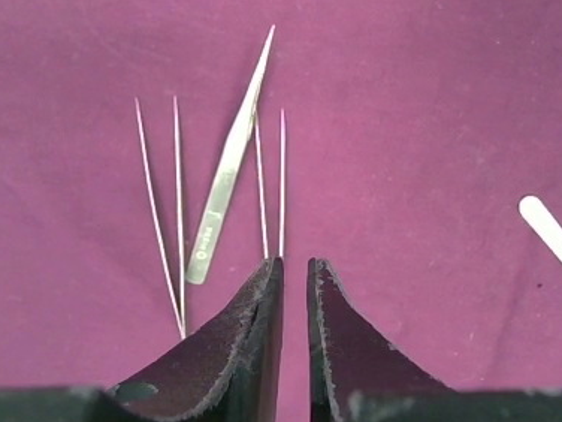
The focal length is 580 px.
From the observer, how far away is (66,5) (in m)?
0.26

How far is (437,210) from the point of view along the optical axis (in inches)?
11.25

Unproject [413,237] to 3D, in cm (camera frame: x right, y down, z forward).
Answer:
(6.7, 1.3, 29.1)

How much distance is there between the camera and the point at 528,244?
291mm

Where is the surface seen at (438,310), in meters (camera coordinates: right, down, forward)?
(0.083, 0.052, 0.305)

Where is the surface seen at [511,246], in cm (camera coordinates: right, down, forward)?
(11.9, 1.8, 29.2)

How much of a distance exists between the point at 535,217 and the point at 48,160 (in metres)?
0.24

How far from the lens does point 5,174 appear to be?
0.28 meters

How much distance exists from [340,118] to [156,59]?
3.45 inches

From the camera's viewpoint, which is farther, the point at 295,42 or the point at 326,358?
the point at 295,42

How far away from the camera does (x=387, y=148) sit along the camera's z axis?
27.5 cm

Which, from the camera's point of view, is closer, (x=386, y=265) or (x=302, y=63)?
(x=302, y=63)

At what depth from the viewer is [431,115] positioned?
0.27 metres

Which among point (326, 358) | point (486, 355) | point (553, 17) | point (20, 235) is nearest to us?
point (326, 358)

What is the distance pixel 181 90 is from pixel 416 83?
108mm

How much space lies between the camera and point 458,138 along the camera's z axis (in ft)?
0.90

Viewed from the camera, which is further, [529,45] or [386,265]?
[386,265]

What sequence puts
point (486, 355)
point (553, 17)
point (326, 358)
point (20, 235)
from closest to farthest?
point (326, 358) < point (553, 17) < point (20, 235) < point (486, 355)

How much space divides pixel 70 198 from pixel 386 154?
0.499 ft

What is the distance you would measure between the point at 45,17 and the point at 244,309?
0.670ft

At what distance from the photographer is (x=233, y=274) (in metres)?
0.30

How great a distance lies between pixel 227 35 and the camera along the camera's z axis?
0.26 m

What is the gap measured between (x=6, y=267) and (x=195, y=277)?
92mm
